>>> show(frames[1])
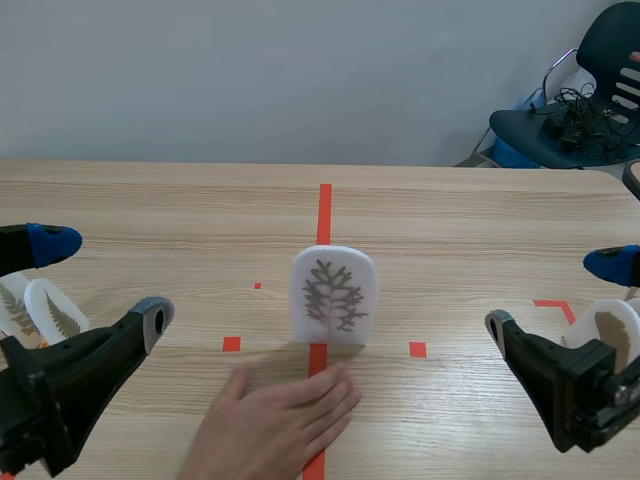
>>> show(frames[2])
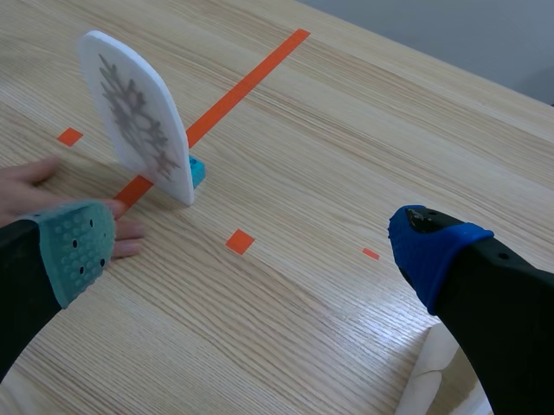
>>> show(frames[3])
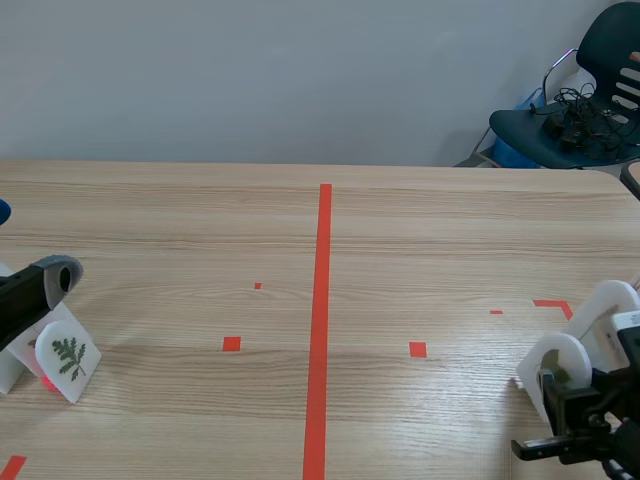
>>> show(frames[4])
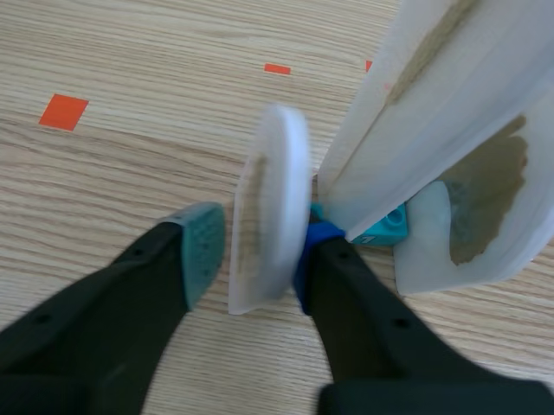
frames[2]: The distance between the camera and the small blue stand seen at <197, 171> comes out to 0.32 metres.
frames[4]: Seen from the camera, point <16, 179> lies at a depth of 0.16 metres.
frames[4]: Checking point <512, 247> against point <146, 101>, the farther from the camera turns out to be point <146, 101>.
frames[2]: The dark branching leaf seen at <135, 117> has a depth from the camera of 0.25 metres.
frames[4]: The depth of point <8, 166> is 0.16 metres.
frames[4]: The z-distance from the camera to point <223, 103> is 0.19 metres.
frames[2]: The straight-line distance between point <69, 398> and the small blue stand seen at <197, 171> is 0.20 metres.
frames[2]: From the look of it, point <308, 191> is 0.34 metres from the camera.
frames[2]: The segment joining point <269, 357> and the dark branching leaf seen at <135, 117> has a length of 0.21 metres.
